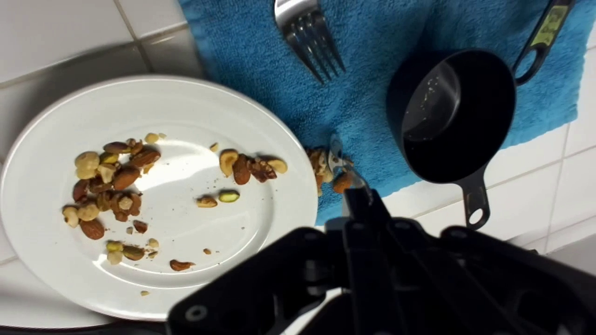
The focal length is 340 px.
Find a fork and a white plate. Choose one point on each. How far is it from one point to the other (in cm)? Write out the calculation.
Fork: at (299, 14), depth ~ 21.7 cm
White plate: at (187, 108), depth ~ 21.7 cm
Offset across the image ~ 9.3 cm
Depth offset = 21.7 - 21.7 = 0.0 cm
Total distance = sqrt(offset across the image**2 + depth offset**2) = sqrt(9.3**2 + 0.0**2) = 9.3 cm
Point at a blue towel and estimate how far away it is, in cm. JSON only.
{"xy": [379, 28], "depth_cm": 23.8}
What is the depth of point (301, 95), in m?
0.247
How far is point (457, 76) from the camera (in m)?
0.265
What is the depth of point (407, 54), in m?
0.247
